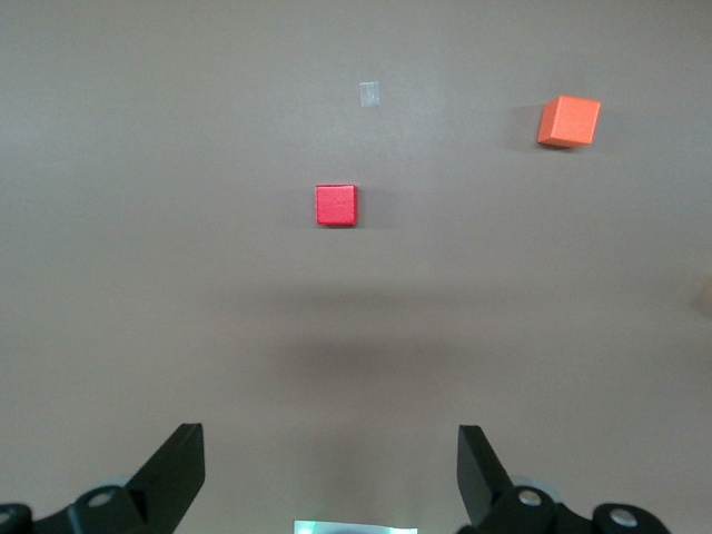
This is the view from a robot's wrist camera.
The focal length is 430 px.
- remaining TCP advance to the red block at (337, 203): 0.383 metres.
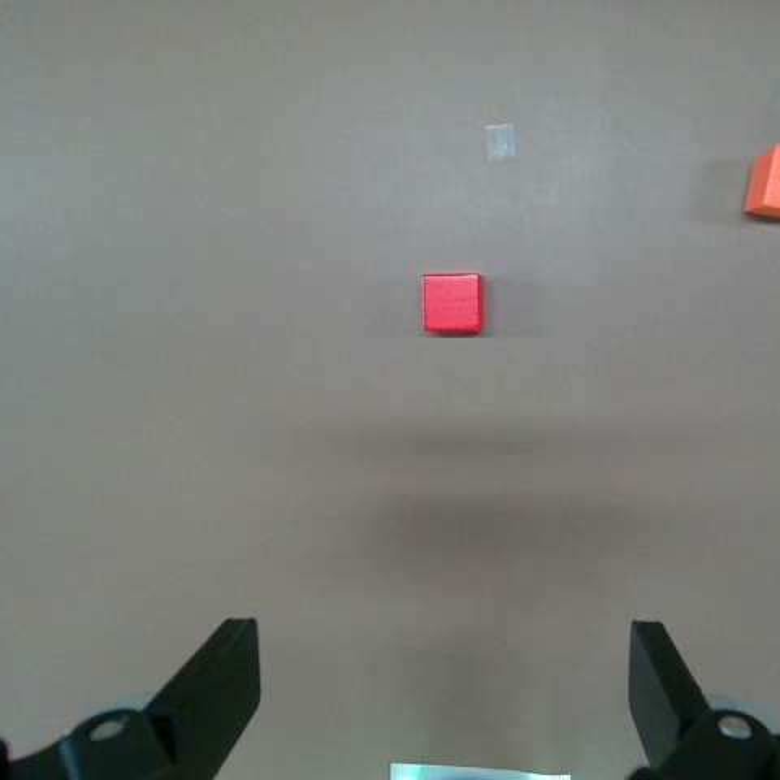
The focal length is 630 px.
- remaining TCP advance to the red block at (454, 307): 0.387 metres.
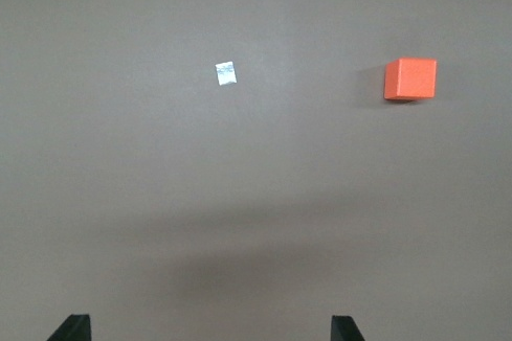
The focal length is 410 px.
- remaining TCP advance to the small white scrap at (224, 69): 0.415 metres.
